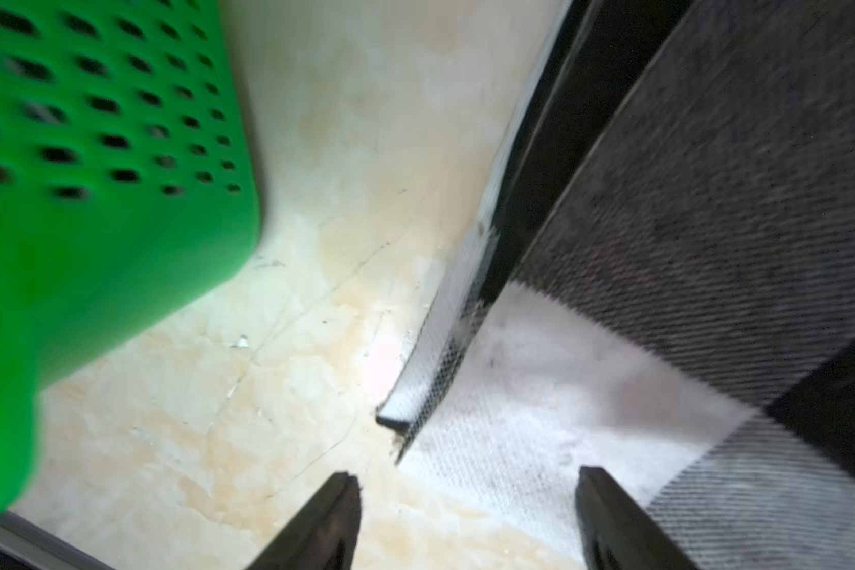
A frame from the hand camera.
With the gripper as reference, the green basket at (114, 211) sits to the left.
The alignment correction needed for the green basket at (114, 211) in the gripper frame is 8.8 cm to the left and 6.9 cm up.
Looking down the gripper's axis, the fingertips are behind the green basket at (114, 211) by 1 inch.
